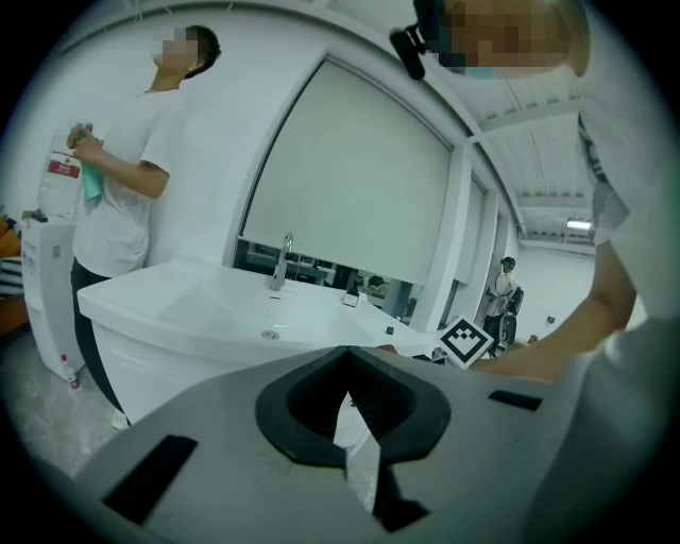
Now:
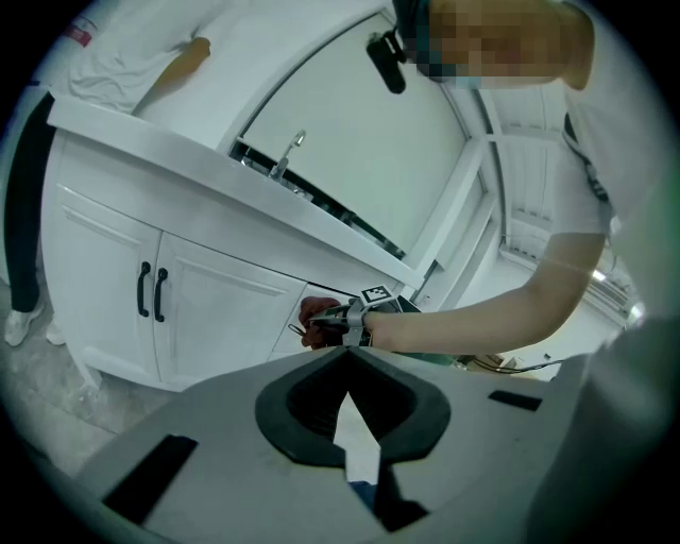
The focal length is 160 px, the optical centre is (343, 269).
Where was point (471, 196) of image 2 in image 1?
[472, 201]
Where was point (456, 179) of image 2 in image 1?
[451, 194]
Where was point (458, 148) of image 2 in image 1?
[445, 162]
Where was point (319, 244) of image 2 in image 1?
hidden
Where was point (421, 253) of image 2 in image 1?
[438, 279]
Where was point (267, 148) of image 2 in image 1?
[267, 238]
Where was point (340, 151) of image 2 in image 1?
[332, 218]
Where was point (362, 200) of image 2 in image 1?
[366, 254]
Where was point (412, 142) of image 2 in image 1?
[398, 179]
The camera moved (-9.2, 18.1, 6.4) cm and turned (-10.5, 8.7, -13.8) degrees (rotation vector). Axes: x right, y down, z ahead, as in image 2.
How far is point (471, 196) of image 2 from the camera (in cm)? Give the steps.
Match in image 1: (472, 201)
Lens distortion: too large to triangulate
Estimated depth ≈ 174.6 cm
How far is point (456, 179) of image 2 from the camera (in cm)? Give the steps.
Match in image 1: (451, 194)
Lens distortion: too large to triangulate
Estimated depth ≈ 131.9 cm
